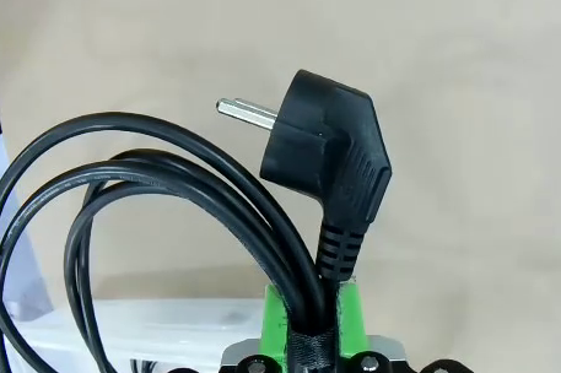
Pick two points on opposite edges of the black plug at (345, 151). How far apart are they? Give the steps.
True size ~ 3.2 cm
Endpoints: (288, 187), (380, 130)
Size in pixels = sqrt((380 - 288)**2 + (187 - 130)**2) = 108 px
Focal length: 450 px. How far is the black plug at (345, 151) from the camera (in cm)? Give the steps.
Depth = focal length * true size / size in pixels = 450 * 3.2 / 108 = 13.3 cm
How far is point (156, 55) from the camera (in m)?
0.332
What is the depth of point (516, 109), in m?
0.290
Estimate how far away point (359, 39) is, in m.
0.299
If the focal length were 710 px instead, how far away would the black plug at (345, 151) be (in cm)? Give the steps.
Depth = focal length * true size / size in pixels = 710 * 3.2 / 108 = 21.0 cm
